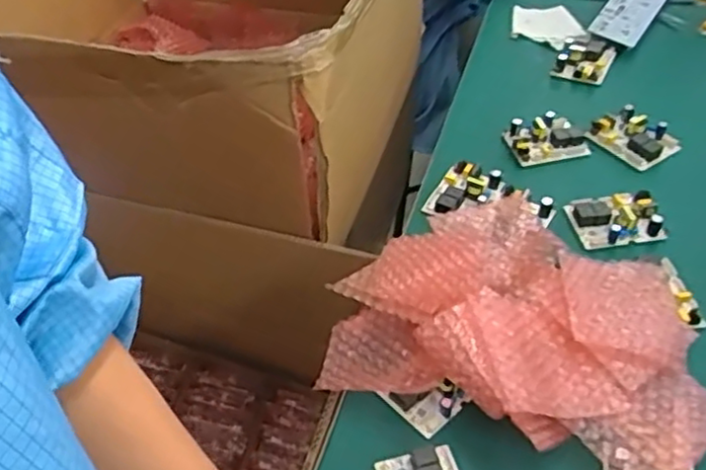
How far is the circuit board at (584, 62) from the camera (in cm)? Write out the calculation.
Edges: (558, 52), (609, 70)
Real size ≈ 7.1 cm
Size in the image = √((609 − 558)² + (70 − 52)²) = 54 px
Focal length ≈ 670 px
Distance from the camera = focal length × real size / size in the image = 670 × 7.1 / 54 = 88.1 cm
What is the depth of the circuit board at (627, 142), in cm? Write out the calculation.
Edges: (600, 115), (668, 158)
Real size ≈ 9.1 cm
Size in the image = √((668 − 600)² + (158 − 115)²) = 80 px
Distance from the camera = focal length × real size / size in the image = 670 × 9.1 / 80 = 76.2 cm
